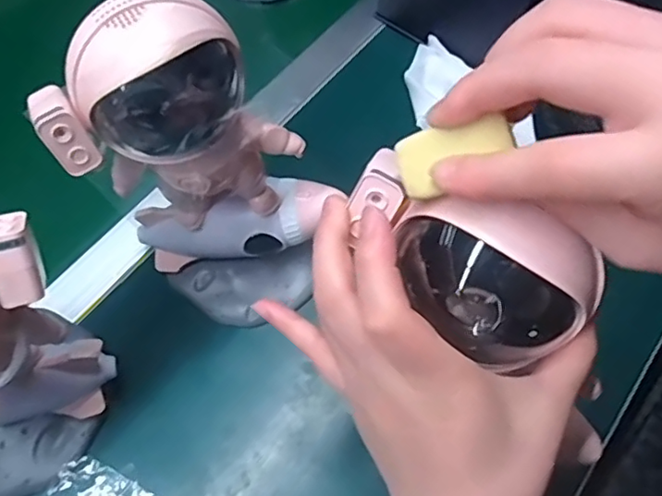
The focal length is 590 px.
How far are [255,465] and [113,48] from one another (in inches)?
10.74

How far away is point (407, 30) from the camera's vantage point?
1.860 feet

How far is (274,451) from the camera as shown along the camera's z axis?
395 mm

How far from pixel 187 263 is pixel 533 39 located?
31.3 cm

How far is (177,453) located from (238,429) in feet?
0.140

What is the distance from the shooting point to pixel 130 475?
0.381m

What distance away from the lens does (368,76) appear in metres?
0.553

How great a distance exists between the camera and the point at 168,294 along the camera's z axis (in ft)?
1.431

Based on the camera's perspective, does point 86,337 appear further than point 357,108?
No

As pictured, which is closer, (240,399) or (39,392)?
(39,392)

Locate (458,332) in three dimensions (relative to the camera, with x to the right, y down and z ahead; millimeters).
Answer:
(50, 33, 232)

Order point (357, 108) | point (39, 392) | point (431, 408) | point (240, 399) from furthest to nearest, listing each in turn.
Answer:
point (357, 108) > point (240, 399) > point (39, 392) > point (431, 408)

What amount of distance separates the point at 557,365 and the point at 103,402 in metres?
0.289

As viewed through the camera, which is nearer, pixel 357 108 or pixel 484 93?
pixel 484 93

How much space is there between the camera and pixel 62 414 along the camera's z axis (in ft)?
1.258

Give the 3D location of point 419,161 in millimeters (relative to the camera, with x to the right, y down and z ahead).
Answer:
(33, -32, 220)

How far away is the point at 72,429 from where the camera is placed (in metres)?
0.385

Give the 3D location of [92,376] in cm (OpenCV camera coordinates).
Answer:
(-15.4, 8.3, 37.7)

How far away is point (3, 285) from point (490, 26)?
432mm

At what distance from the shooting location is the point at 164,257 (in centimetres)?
43.9

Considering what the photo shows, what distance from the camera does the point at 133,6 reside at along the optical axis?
0.871ft

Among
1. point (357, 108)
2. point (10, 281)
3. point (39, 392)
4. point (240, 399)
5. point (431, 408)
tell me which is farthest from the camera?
point (357, 108)

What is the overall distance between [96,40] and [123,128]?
43mm
